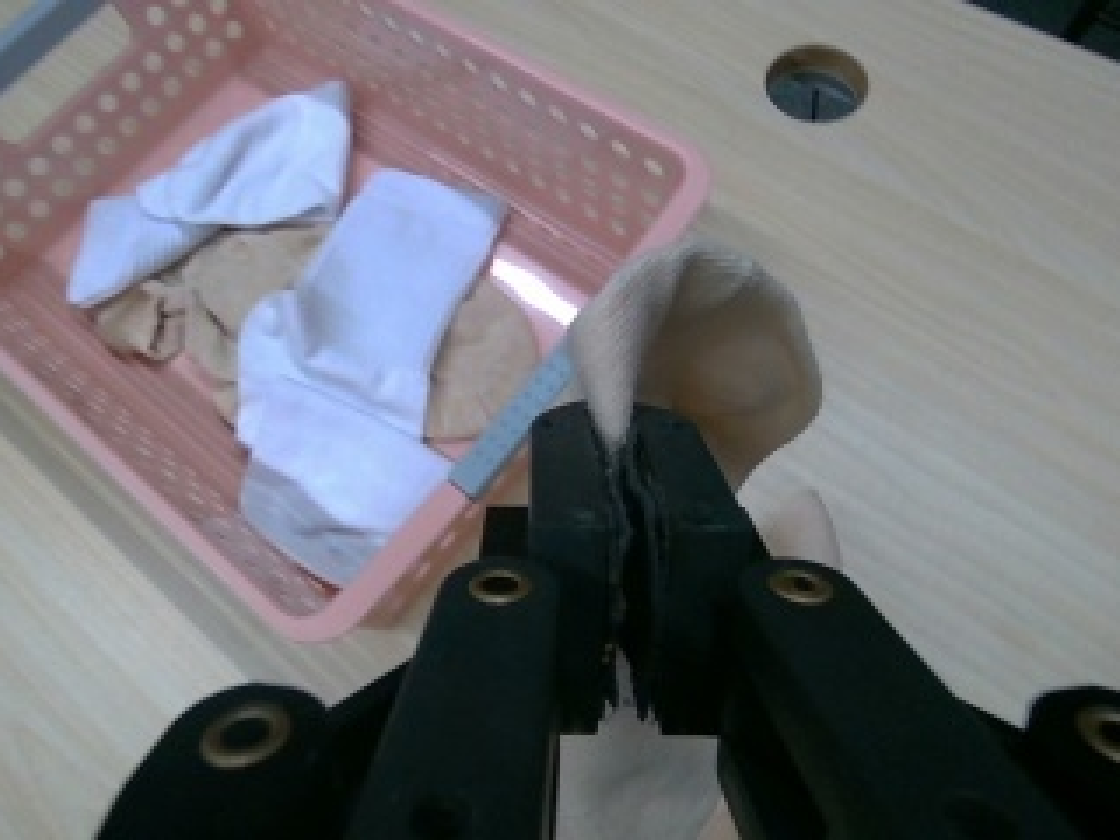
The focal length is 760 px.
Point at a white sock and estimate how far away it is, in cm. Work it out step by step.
Pixel: (337, 341)
Opposite edges: (238, 349), (430, 391)
Size in the image = sqrt((430 - 238)**2 + (391 - 349)**2) = 197 px
Actual size ~ 8.4 cm
Depth = focal length * actual size / size in the image = 760 * 8.4 / 197 = 32.4 cm
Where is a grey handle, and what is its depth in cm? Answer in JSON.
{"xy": [26, 43], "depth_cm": 33.0}
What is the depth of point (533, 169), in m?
0.338
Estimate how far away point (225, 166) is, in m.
0.363
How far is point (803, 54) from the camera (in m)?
0.388
